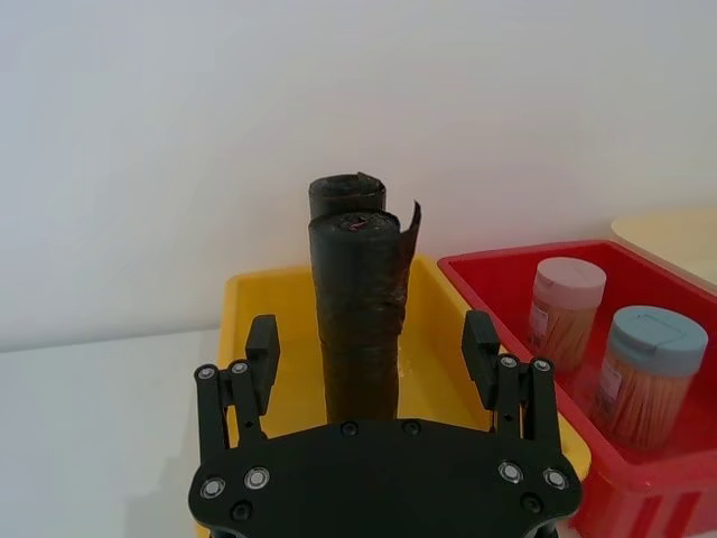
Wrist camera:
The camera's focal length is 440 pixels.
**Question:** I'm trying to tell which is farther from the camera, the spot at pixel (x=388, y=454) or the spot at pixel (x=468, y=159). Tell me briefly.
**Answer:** It would be the spot at pixel (x=468, y=159).

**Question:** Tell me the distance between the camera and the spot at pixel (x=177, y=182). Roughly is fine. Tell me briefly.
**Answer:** It's about 0.38 m away.

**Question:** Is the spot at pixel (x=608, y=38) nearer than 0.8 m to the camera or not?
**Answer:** yes

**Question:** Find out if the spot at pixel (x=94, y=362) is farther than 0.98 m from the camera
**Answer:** no

